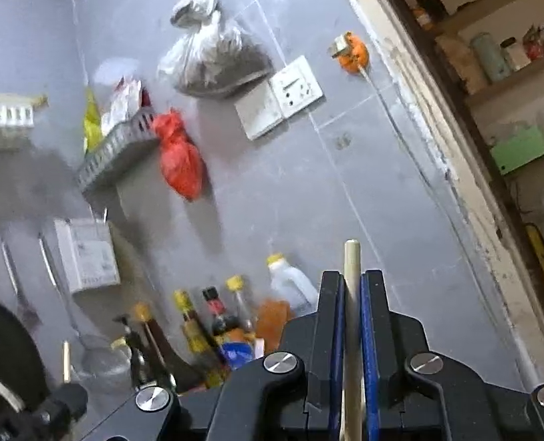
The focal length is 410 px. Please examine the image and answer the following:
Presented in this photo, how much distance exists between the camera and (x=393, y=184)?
2.121ft

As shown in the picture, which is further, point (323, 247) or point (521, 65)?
point (521, 65)

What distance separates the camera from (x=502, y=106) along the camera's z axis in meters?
1.643

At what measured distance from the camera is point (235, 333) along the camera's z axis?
31.64 inches

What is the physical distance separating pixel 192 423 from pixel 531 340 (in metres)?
0.678

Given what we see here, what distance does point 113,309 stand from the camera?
0.891 meters

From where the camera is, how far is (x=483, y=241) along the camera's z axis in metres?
0.586

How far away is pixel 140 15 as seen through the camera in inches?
36.20

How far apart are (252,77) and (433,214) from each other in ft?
1.329

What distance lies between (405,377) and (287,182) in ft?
2.222

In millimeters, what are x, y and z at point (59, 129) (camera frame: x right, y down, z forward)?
(-567, -217, 957)

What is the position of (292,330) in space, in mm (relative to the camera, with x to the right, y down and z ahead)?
(4, 28, 100)

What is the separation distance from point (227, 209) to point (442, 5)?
1.572 m

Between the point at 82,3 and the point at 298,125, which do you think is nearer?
the point at 298,125

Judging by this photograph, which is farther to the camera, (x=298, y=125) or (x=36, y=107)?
(x=36, y=107)

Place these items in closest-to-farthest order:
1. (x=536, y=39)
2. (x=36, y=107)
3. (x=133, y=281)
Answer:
(x=36, y=107), (x=133, y=281), (x=536, y=39)

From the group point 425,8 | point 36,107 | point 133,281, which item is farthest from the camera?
point 425,8

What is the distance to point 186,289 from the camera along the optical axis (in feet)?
3.103

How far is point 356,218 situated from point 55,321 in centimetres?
65.9

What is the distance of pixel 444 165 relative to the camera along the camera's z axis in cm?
60.1

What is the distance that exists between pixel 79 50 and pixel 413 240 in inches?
42.90

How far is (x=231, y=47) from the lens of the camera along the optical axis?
68.3cm

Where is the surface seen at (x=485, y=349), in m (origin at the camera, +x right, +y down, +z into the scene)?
(0.347, 0.229, 0.601)
